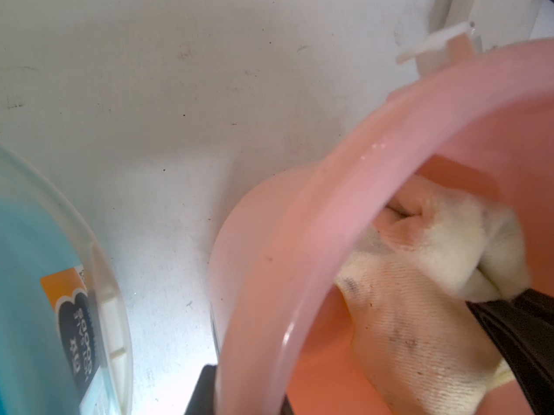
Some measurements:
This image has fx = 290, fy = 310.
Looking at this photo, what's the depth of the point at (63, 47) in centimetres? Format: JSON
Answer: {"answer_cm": 22.6}
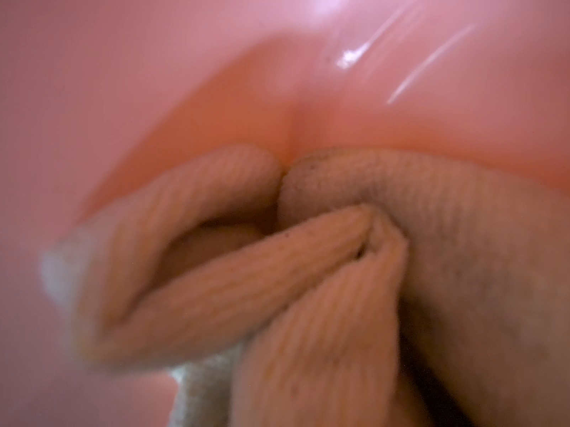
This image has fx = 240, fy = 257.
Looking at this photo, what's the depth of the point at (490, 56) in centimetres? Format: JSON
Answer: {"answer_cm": 4.7}
